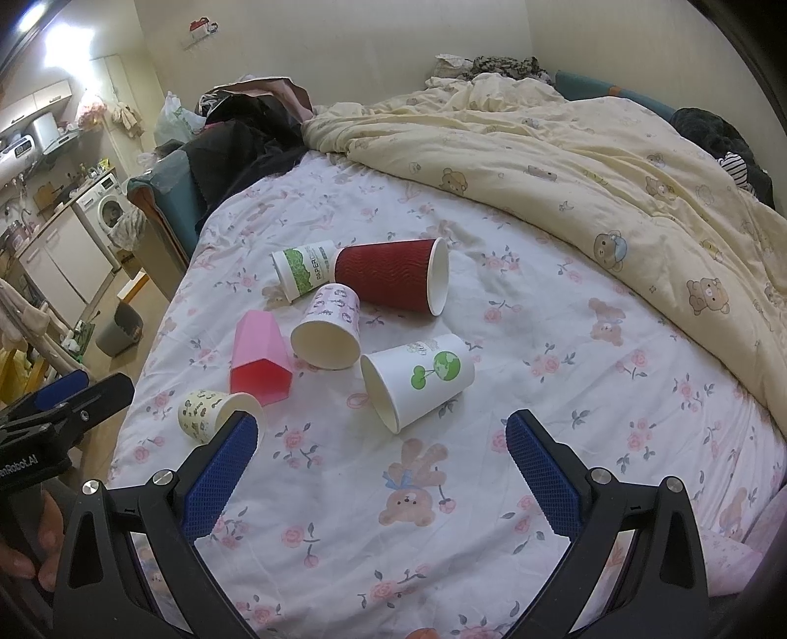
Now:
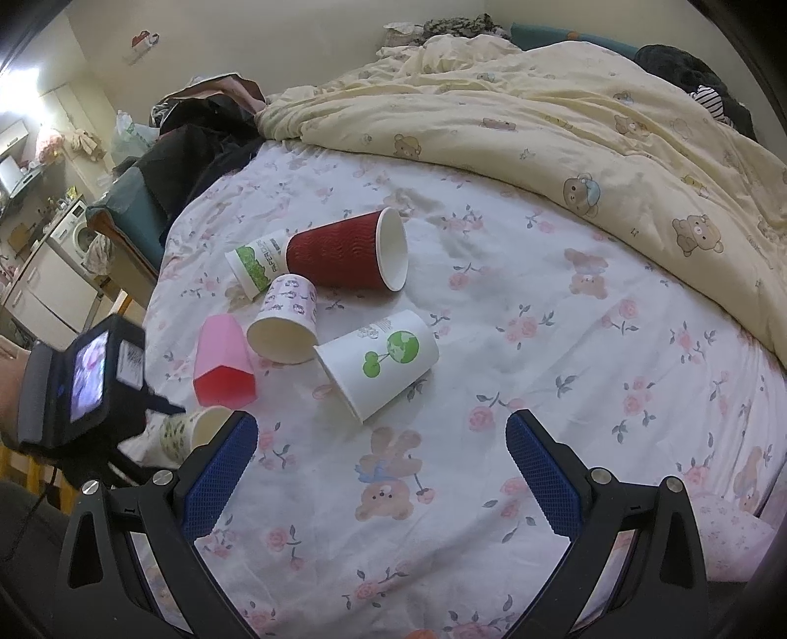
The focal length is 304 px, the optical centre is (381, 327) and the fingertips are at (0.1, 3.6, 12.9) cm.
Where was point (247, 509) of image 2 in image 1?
[265, 504]
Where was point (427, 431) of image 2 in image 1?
[454, 447]
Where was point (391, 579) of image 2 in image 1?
[410, 580]
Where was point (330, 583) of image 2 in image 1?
[345, 582]
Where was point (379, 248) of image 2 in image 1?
[430, 274]
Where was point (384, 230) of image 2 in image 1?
[436, 258]
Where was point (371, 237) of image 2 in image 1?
[424, 262]
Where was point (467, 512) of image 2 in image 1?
[484, 523]
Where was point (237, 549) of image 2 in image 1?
[248, 542]
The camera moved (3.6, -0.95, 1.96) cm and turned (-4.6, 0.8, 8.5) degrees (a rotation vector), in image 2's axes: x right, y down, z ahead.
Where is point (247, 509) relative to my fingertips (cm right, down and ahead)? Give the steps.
Same point in image 1: (265, 504)
Lens distortion: too large to triangulate
Estimated depth: about 21.9 cm
Right of the camera: about -12.2 cm
Down from the camera: about 16.6 cm
From the fingertips = (right, down, depth) - fingertips = (-12.2, 16.6, 21.9) - (0.1, 3.6, 12.9) = (-12.3, 13.0, 9.0) cm
Between the fingers? no
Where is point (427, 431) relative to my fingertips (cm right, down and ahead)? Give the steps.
Same point in image 1: (454, 447)
Lens distortion: too large to triangulate
Estimated depth: about 23.0 cm
Right of the camera: about 3.7 cm
Down from the camera: about 8.3 cm
From the fingertips = (right, down, depth) - fingertips = (3.7, 8.3, 23.0) - (0.1, 3.6, 12.9) = (3.6, 4.7, 10.1) cm
Between the fingers? no
